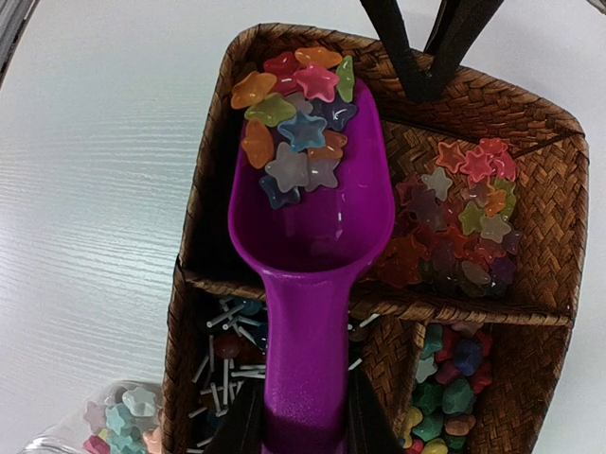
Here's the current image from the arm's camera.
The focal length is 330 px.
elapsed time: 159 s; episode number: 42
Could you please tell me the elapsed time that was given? The elapsed time given is 159 s.
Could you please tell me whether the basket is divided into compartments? Yes, the basket is divided into compartments.
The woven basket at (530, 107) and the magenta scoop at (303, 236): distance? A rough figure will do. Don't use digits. One hundred thirty-five millimetres
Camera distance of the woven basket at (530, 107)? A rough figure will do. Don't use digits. One hundred thirty millimetres
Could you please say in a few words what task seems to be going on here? Scooping small colourful beads
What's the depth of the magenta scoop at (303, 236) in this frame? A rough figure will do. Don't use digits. One hundred thirty-three millimetres
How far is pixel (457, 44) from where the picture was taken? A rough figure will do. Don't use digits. One hundred three millimetres
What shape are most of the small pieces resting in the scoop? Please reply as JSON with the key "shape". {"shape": "star"}
